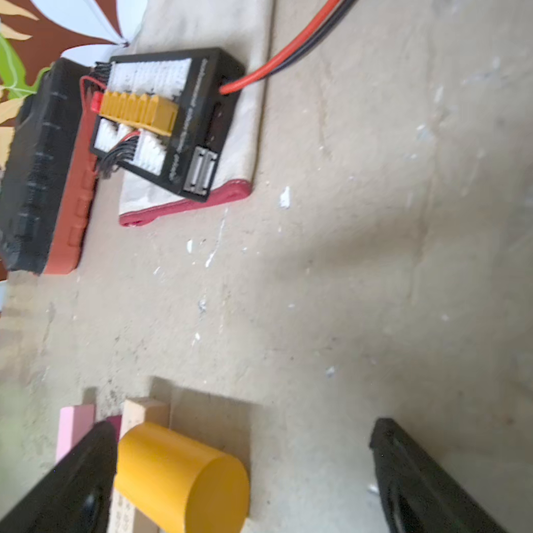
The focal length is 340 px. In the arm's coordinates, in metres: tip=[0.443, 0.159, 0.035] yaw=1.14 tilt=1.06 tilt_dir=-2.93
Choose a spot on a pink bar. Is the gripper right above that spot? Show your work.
Pink bar: at (77, 417)
Where the gripper would land: (314, 426)
Error right in the picture ≈ -0.194 m
Error up in the picture ≈ -0.013 m, ignoring height (the point only appears above the landing spot because of the viewpoint)
Picture right, in the arm's axes = (cos(yaw), sin(yaw)) = (cos(1.14), sin(1.14)) = (0.418, 0.909)
Picture up, in the arm's axes = (-sin(yaw), cos(yaw)) = (-0.909, 0.418)
Move = error right · picture right + error up · picture up = -0.194 · (0.418, 0.909) + (-0.013) · (-0.909, 0.418) = (-0.069, -0.182) m
New position = tip + move = (0.443, 0.159) + (-0.069, -0.182) = (0.374, -0.023) m
Distance to move = √((-0.069)² + (-0.182)²) = 0.195 m
Lined up (within 0.02 m)? 0.195 ≥ 0.02, so no
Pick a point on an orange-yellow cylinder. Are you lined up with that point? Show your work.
Orange-yellow cylinder: at (185, 482)
Where the gripper would land: (314, 426)
Error right in the picture ≈ -0.036 m
Error up in the picture ≈ -0.018 m
Picture right, in the arm's axes = (cos(yaw), sin(yaw)) = (cos(1.14), sin(1.14)) = (0.418, 0.909)
Picture up, in the arm's axes = (-sin(yaw), cos(yaw)) = (-0.909, 0.418)
Move = error right · picture right + error up · picture up = -0.036 · (0.418, 0.909) + (-0.018) · (-0.909, 0.418) = (0.001, -0.040) m
New position = tip + move = (0.443, 0.159) + (0.001, -0.040) = (0.444, 0.119) m
Distance to move = √(0.001² + (-0.040)²) = 0.040 m
Lined up (within 0.02 m)? 0.040 ≥ 0.02, so no
